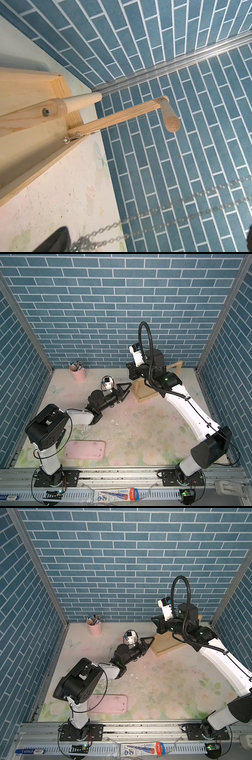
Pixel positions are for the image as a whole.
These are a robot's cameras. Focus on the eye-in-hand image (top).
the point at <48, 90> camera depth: 0.44 meters
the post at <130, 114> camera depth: 0.41 meters
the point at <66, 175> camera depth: 0.41 meters
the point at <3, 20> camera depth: 0.38 meters
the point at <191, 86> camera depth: 0.65 meters
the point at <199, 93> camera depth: 0.63 meters
